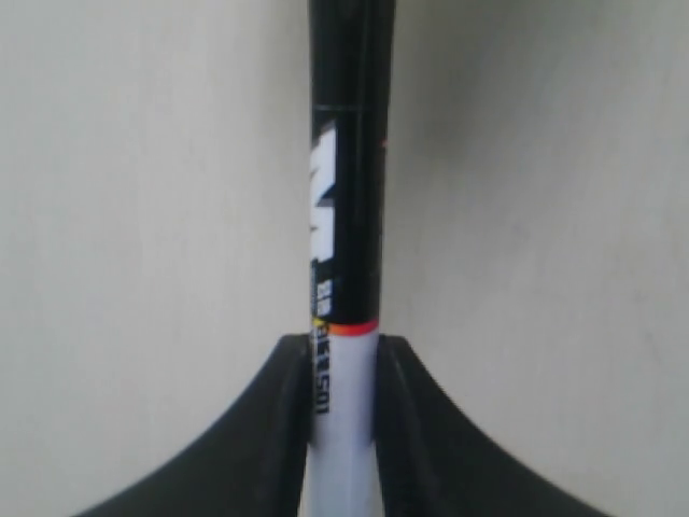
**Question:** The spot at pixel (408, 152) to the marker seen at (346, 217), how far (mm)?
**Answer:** 42 millimetres

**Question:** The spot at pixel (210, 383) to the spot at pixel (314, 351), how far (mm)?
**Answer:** 92 millimetres

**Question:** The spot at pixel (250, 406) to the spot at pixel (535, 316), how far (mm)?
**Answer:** 72 millimetres

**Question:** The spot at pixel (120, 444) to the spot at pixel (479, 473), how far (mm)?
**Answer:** 182 millimetres

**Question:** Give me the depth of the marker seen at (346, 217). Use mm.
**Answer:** 88 millimetres

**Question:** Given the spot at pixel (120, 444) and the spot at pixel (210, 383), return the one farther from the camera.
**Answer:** the spot at pixel (120, 444)

